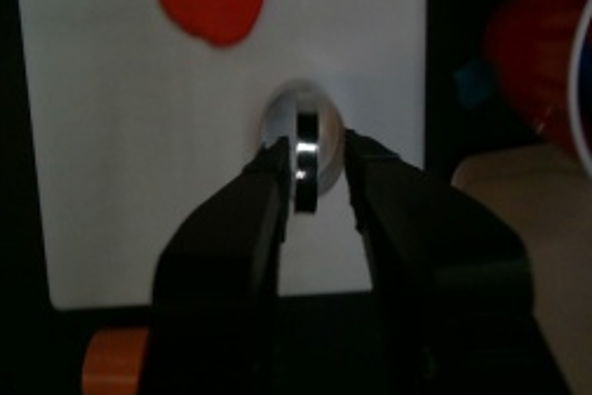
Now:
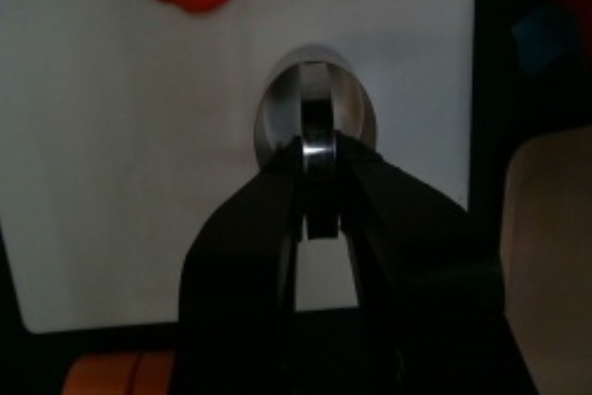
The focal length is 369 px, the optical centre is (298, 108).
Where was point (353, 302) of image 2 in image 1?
[332, 289]
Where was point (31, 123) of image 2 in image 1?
[78, 125]
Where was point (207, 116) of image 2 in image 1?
[222, 127]
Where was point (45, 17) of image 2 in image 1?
[100, 42]
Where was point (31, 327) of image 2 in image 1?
[56, 305]
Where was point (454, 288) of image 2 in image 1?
on the gripper
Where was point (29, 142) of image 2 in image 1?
[75, 140]
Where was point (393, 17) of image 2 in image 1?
[366, 60]
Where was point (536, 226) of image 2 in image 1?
hidden
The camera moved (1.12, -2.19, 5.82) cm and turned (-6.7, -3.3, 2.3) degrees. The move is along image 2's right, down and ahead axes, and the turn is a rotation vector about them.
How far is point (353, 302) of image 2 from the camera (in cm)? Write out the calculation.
Same point in image 1: (332, 289)
Lens distortion: small, but non-square pixels can throw off triangulation
Depth by eye ~ 22.6 cm
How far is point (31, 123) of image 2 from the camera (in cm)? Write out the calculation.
Same point in image 1: (78, 125)
Lens distortion: small
With the camera's turn undone = (78, 125) rotated by (6.7, 3.3, -2.3) degrees = (106, 90)
Disparity in x = 106 - 31 = 75 px
Pixels from centre = 106 - 298 = -192 px
Depth = (focal length * move right - pixels from centre * move ahead) / disparity = (369 * 1.12 - (-192) * 5.82) / 75 = (413.28 - (-1117.44)) / 75 = 1530.72 / 75 = 20.4 cm
